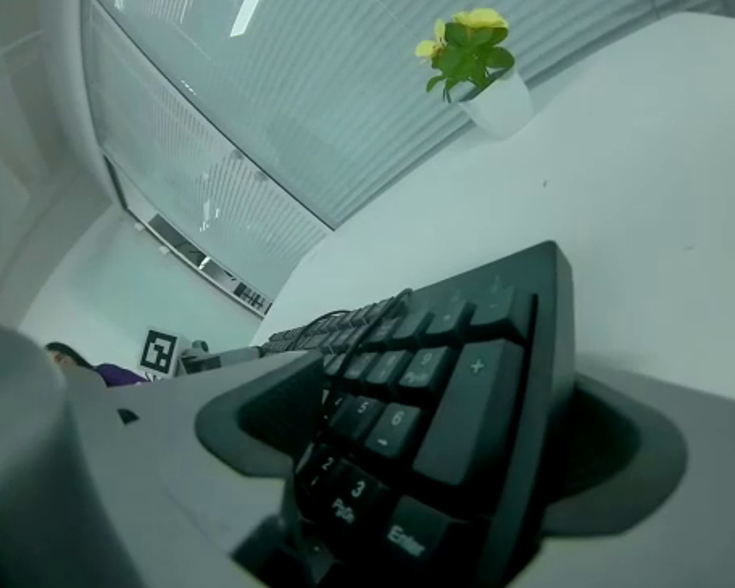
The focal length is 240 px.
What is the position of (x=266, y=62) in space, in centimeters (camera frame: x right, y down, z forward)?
(-24.2, -45.7, 36.6)

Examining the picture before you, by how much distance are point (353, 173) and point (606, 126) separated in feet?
1.737

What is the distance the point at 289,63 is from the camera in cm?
36.0

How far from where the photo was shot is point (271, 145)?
1.831 ft

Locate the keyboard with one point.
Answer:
(448, 390)

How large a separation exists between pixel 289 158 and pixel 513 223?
611mm

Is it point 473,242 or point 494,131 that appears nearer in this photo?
point 473,242

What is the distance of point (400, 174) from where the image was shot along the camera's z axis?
50.1 cm

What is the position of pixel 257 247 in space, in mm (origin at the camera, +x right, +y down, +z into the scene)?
(-489, -189, 1055)

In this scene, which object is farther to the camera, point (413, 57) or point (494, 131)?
point (413, 57)

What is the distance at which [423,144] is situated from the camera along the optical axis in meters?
0.417

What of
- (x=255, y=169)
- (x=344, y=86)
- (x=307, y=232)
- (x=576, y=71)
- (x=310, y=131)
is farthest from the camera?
(x=307, y=232)

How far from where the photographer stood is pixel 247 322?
222.6cm

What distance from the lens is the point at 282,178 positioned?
25.36 inches

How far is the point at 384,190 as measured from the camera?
1.826ft

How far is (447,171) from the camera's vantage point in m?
0.296

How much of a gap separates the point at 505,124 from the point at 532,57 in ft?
0.620

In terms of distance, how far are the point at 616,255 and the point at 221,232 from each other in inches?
51.84
